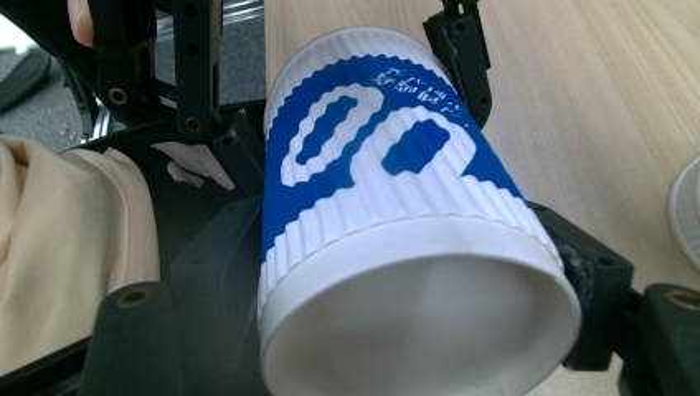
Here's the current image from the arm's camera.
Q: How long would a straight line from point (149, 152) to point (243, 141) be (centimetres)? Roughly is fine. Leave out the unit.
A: 26
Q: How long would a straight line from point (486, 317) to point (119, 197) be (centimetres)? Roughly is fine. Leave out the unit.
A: 30
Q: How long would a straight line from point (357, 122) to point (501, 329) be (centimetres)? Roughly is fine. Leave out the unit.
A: 5
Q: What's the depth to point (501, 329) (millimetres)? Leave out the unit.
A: 65
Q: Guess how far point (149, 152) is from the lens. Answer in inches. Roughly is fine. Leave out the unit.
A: 13
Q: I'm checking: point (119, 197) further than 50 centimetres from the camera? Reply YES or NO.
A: NO
